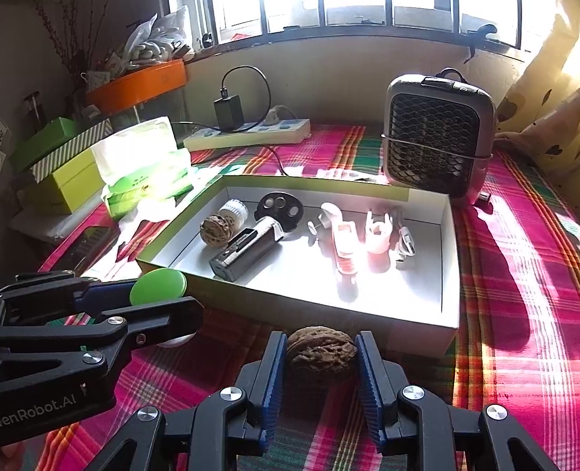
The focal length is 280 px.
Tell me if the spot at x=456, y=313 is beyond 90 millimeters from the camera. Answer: yes
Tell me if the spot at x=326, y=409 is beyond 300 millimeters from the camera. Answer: no
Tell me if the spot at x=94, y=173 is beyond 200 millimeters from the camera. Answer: yes
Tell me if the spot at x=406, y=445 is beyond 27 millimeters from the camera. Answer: yes
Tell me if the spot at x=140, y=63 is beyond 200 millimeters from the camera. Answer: yes
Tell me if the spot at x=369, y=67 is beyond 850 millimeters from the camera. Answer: no
